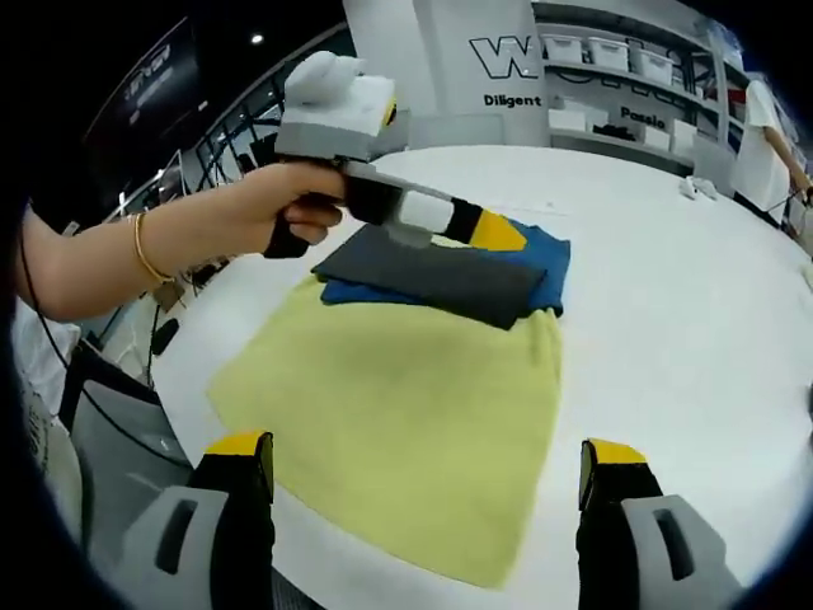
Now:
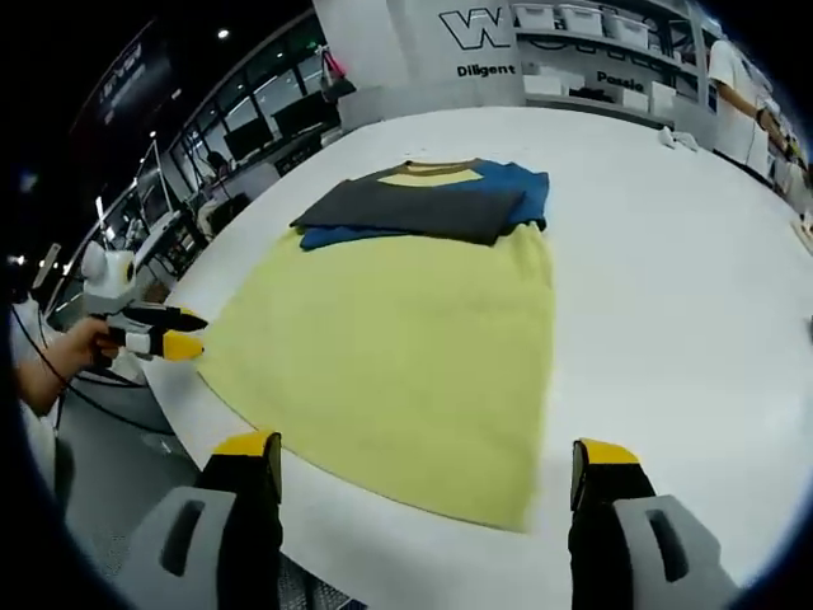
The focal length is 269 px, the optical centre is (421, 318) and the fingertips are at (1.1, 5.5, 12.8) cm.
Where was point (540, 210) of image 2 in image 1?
[559, 293]
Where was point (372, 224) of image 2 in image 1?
[393, 287]
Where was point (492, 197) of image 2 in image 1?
[513, 275]
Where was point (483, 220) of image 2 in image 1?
[502, 302]
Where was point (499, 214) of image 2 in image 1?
[519, 297]
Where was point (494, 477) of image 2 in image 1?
[484, 546]
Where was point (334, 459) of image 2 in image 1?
[340, 513]
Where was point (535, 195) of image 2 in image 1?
[556, 272]
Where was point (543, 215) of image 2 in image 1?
[560, 300]
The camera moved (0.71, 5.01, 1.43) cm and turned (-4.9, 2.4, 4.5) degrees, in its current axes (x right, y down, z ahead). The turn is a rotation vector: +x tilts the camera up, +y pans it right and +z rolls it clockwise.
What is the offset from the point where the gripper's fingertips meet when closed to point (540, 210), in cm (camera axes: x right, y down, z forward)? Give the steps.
In image 1: (559, 293)
Lens distortion: too large to triangulate
Depth by eye ≈ 23.3 cm
Right of the camera ≈ 11.9 cm
Down from the camera ≈ -10.8 cm
From the fingertips = (right, down, depth) - fingertips = (11.9, -10.8, 23.3) - (1.1, 5.5, 12.8) = (10.8, -16.3, 10.5) cm
Would the fingertips close on that exact spot? no
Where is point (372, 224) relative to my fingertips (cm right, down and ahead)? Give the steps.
In image 1: (393, 287)
Lens distortion: too large to triangulate
Depth by eye ≈ 29.3 cm
Right of the camera ≈ -5.6 cm
Down from the camera ≈ -10.9 cm
From the fingertips = (right, down, depth) - fingertips = (-5.6, -10.9, 29.3) - (1.1, 5.5, 12.8) = (-6.7, -16.4, 16.5) cm
Would the fingertips close on that exact spot? no
